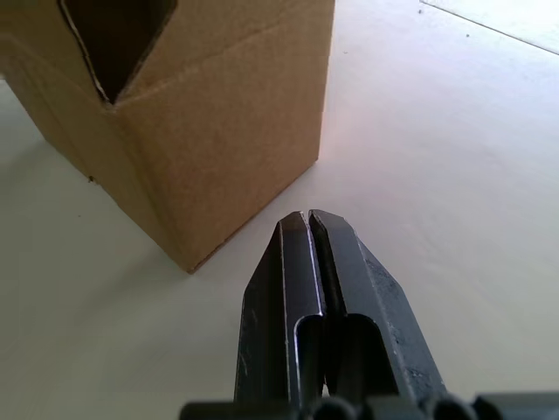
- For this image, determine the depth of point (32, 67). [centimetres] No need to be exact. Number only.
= 9
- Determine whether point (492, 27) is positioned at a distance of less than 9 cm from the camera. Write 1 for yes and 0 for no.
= 0
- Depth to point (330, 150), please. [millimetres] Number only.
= 141
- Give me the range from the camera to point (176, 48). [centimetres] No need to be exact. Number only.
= 7
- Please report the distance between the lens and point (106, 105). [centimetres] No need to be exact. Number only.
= 7
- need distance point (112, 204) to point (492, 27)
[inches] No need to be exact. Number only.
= 8
